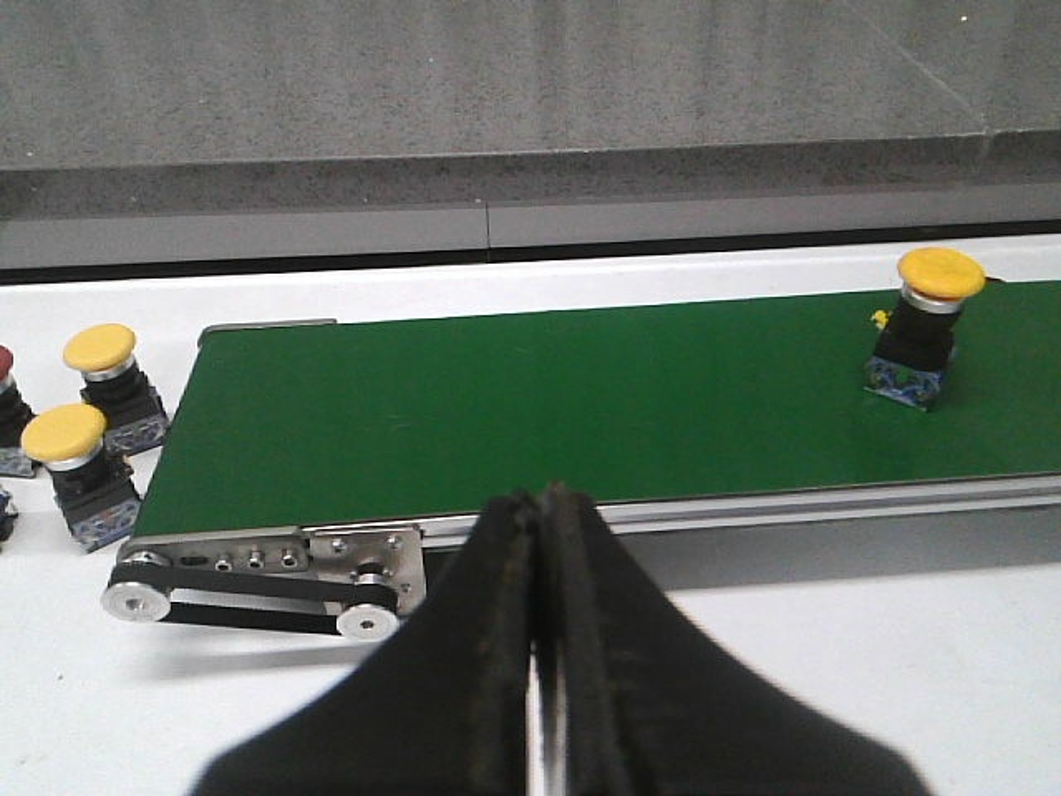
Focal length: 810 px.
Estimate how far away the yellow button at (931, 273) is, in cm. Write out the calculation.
Physical size ≈ 3.7 cm
Edge pixels: (901, 273), (983, 273)
Apparent size = 983 − 901 = 82 px
Depth = focal length × physical size / apparent size = 810 × 3.7 / 82 = 36.5 cm
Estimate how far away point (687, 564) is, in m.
0.43
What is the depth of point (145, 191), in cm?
59.4
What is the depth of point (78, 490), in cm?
41.7
